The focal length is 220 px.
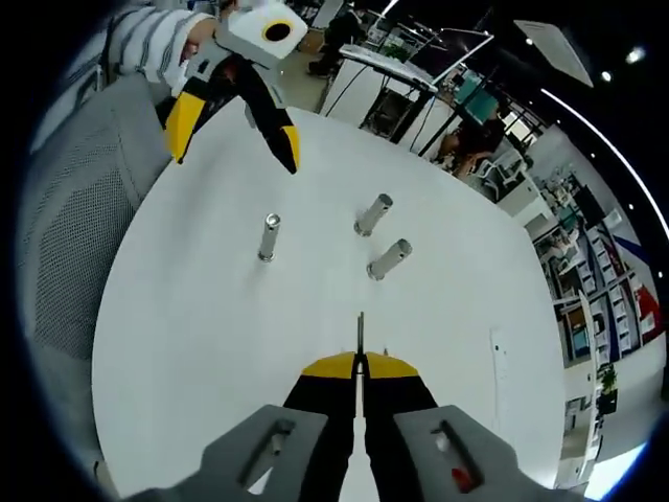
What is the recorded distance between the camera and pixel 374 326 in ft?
0.795

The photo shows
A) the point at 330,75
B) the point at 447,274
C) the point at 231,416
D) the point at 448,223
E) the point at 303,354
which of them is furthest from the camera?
the point at 330,75

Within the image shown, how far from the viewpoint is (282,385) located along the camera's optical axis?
0.172 meters

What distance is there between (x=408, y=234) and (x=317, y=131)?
271mm

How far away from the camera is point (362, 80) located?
1.378 metres

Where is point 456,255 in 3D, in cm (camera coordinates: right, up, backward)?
(20.1, 0.1, -38.1)

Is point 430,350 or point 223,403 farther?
point 430,350

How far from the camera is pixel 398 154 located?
480mm

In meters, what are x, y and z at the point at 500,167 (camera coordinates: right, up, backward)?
(2.293, 1.338, -2.587)

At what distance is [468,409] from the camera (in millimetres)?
233

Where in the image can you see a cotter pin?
(360, 333)

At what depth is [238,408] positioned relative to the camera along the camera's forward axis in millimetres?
144

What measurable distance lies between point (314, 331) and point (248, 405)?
101 mm

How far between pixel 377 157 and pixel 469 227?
266 millimetres

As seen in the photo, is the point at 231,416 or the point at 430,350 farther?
the point at 430,350

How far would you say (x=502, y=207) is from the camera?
2725 millimetres

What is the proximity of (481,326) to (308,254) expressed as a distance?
31.2 cm

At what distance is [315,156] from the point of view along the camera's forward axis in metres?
0.345
